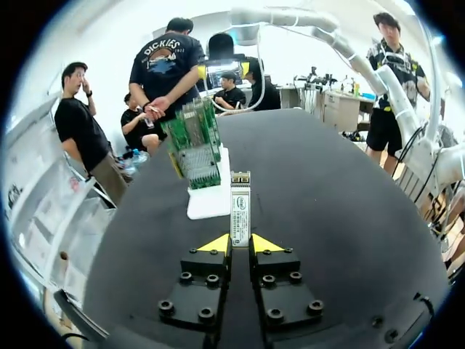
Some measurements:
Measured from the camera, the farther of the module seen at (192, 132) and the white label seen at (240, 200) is the module.
